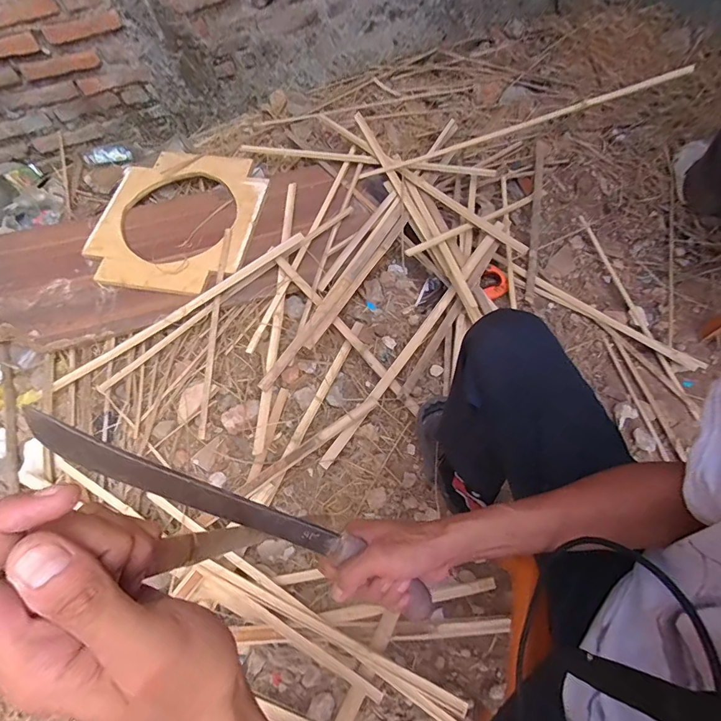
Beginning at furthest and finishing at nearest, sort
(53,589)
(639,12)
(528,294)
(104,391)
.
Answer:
(639,12) → (528,294) → (104,391) → (53,589)

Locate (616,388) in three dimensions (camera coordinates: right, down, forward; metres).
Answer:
(0.595, 0.064, 0.961)

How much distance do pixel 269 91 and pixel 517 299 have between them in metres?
1.089

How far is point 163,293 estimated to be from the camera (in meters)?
1.077

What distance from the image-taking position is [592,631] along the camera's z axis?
451mm

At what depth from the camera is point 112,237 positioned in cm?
112.7

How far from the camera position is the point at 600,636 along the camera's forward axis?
1.448 ft

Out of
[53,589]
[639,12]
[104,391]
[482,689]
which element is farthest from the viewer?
[639,12]

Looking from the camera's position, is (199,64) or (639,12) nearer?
(199,64)

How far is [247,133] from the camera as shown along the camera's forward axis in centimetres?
138.2

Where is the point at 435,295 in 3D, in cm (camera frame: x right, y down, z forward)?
(19.9, -17.3, 110.2)

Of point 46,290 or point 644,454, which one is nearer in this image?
point 644,454

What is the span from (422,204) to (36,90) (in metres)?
1.161

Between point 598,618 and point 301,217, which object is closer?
point 598,618

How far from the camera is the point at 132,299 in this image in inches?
42.65

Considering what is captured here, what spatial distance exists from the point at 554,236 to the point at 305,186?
0.724 m

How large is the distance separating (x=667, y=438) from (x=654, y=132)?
3.428 ft

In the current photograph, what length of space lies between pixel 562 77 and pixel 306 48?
87.7 cm

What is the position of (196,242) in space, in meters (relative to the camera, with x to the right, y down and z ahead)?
(-0.449, -0.324, 1.136)

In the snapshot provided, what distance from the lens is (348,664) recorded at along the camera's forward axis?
736mm

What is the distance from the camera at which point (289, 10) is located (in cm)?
128.2

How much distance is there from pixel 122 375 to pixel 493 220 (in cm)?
104.5

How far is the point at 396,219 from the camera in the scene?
1.106 meters
